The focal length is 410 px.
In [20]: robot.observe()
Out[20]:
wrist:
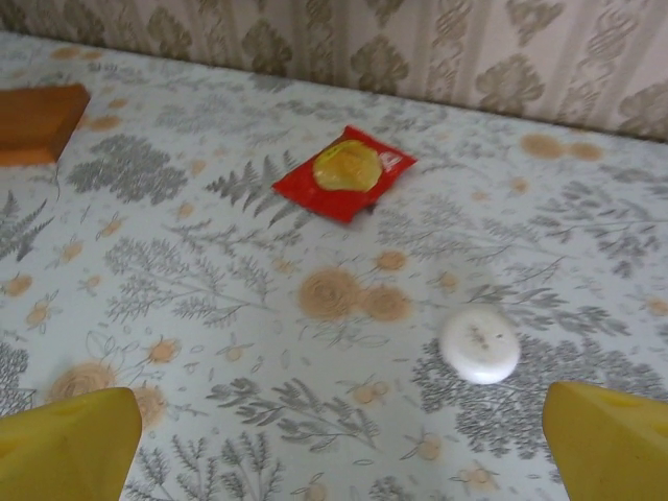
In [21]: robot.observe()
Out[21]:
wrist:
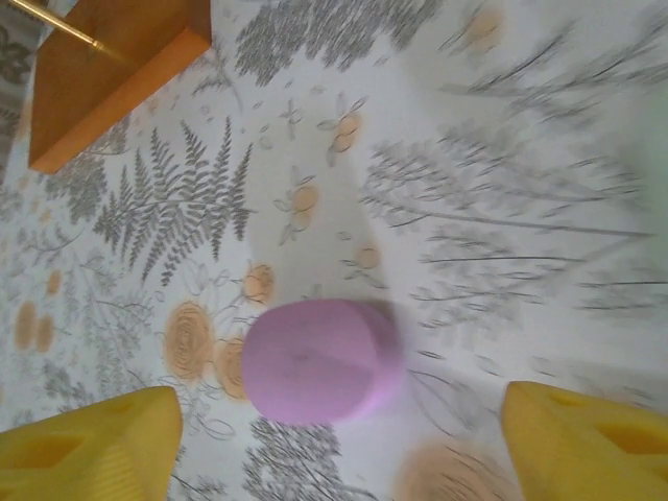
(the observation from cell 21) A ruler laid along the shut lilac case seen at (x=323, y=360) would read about 6 centimeters.
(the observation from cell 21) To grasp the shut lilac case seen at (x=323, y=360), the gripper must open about 4 centimeters.
